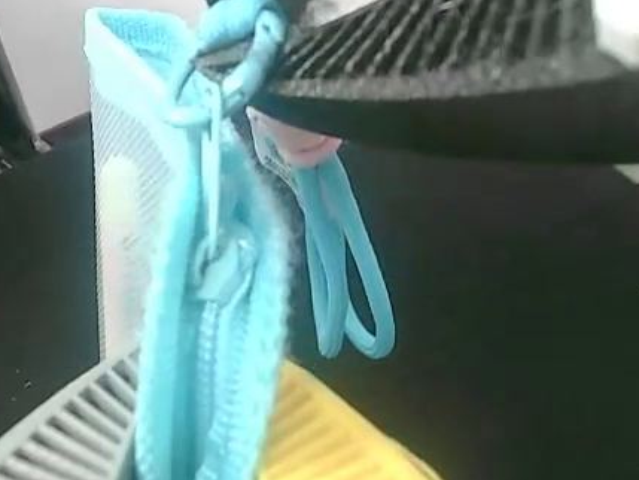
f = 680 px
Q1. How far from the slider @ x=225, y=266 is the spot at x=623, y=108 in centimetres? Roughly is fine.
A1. 6 centimetres

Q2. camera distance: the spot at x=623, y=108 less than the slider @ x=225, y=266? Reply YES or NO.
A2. YES

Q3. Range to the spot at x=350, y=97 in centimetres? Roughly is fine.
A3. 11 centimetres

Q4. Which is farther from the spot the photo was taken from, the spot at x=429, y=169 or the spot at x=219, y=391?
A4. the spot at x=429, y=169

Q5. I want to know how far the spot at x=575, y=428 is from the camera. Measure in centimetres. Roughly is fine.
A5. 31 centimetres

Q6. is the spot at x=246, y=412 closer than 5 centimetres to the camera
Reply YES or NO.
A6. NO

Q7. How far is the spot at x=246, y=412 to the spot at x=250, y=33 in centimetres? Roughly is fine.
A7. 8 centimetres

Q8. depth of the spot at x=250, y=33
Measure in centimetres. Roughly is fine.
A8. 14 centimetres

